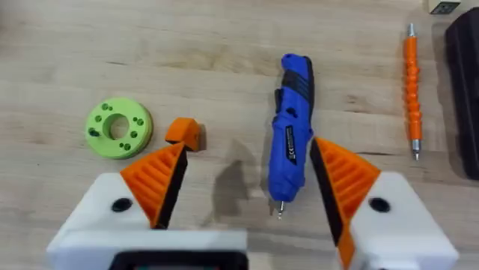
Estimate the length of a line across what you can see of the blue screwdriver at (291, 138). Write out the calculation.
True size ≈ 20.0 cm
Endpoints: (286, 201), (298, 56)
Size in the image = sqrt((298 - 286)^2 + (201 - 56)^2) = 145 px
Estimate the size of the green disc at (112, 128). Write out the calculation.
True size ≈ 9.2 cm
Endpoints: (85, 128), (152, 128)
Size in the image = 152 - 85 = 67 px
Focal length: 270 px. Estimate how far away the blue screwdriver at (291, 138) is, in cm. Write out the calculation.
Distance from the camera = focal length * true size / size in the image = 270 * 20.0 / 145 = 37.2 cm
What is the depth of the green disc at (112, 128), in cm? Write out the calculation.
Distance from the camera = focal length * true size / size in the image = 270 * 9.2 / 67 = 37.1 cm
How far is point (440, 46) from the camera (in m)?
0.426
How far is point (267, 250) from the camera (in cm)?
36.6
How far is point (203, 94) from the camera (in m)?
0.415
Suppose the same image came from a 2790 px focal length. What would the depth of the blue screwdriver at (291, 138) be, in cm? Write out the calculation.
Distance from the camera = focal length * true size / size in the image = 2790 * 20.0 / 145 = 384.8 cm
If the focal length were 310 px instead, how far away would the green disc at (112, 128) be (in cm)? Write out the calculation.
Distance from the camera = focal length * true size / size in the image = 310 * 9.2 / 67 = 42.6 cm
